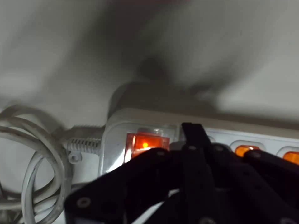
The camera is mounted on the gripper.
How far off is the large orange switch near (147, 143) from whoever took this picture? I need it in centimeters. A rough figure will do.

The large orange switch near (147, 143) has a depth from the camera of 17 centimeters.

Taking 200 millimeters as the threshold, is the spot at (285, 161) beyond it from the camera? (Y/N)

N

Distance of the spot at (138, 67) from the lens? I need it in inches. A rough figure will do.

The estimated depth of the spot at (138, 67) from the camera is 8 inches.

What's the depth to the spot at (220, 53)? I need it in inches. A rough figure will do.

The camera is separated from the spot at (220, 53) by 8 inches.

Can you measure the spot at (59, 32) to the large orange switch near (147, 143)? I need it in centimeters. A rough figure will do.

A string stretched from the spot at (59, 32) to the large orange switch near (147, 143) would measure 12 centimeters.

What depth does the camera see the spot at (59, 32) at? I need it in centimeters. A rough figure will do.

The estimated depth of the spot at (59, 32) from the camera is 19 centimeters.

